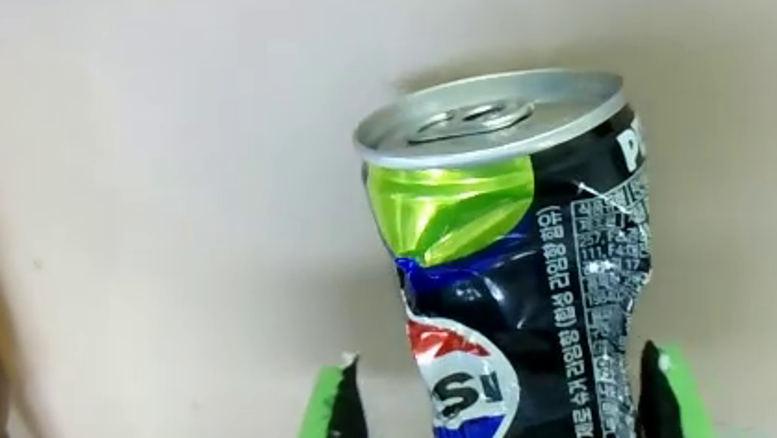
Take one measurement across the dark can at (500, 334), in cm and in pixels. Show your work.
Physical span ≈ 4.1 cm
Edge pixels: (414, 354), (633, 306)
Span in pixels = √((633 - 414)² + (354 - 306)²) = 224 px
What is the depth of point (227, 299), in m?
0.168
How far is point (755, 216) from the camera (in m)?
0.158
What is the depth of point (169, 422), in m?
0.186
